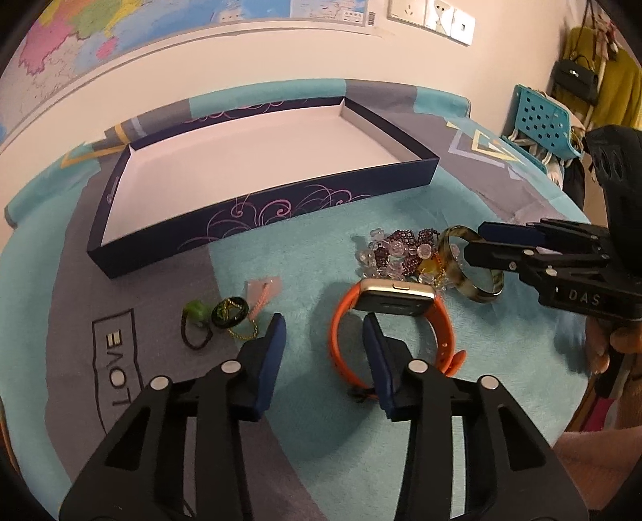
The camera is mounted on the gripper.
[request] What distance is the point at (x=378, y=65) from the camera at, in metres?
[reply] around 0.345 m
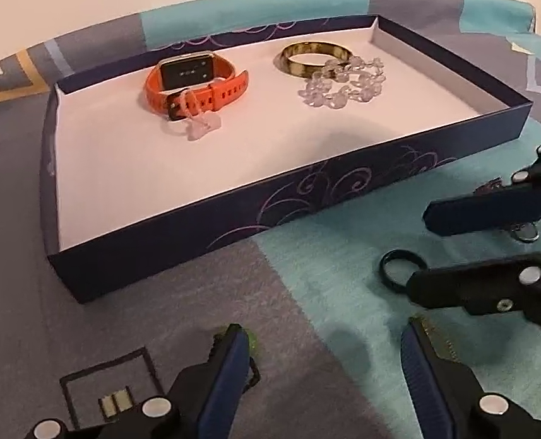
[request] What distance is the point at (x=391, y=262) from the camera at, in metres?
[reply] around 0.166 m
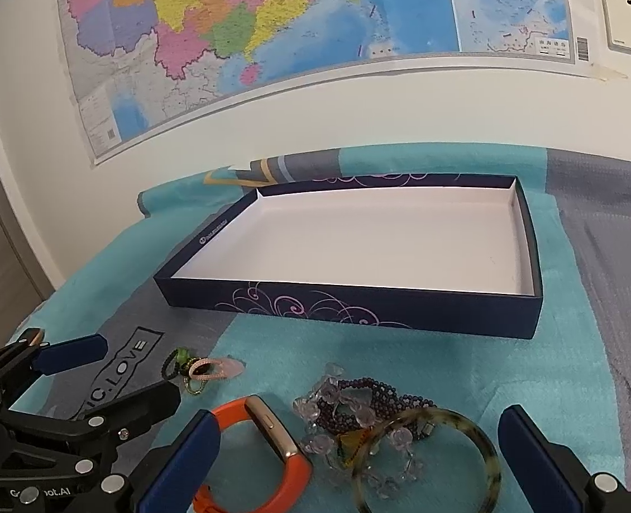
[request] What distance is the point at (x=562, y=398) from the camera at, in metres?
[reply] around 0.126 m
